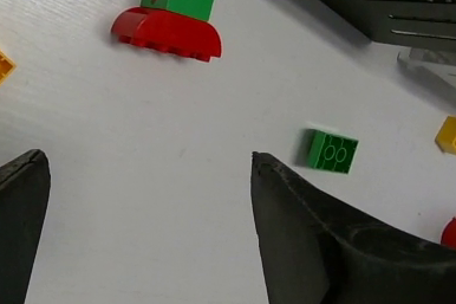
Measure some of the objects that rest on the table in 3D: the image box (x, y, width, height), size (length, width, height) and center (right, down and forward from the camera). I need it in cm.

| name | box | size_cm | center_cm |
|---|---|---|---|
| red curved toy brick | [111, 7, 111, 55] | [6.3, 2.3, 3.2] | [-3.9, -7.3, 27.8] |

